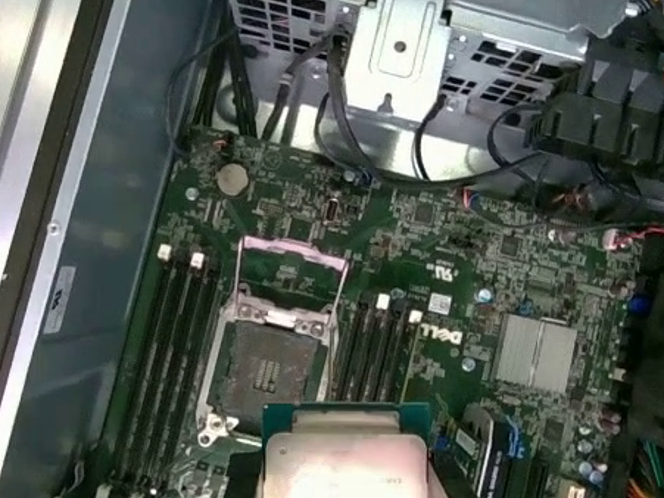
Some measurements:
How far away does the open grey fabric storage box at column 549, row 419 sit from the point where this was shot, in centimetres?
no open grey fabric storage box in view
Locate the empty cpu socket and estimate the distance from the camera (centimetres).
column 267, row 363, 36.1 centimeters
Any held cpu in view? True or false?
true
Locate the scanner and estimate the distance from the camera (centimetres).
not in the image
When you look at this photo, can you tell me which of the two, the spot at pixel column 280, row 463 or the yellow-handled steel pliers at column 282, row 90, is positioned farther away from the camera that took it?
not visible
